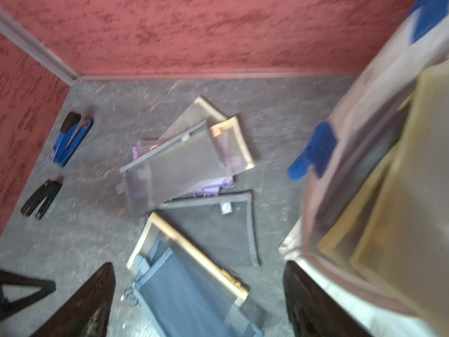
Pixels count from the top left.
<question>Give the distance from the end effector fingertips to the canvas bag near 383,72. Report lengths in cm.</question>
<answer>22.8cm</answer>
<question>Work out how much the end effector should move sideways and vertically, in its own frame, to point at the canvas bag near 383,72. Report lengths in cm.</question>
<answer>16.8cm to the right, then 6.9cm up</answer>
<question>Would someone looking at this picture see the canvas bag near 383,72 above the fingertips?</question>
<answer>yes</answer>
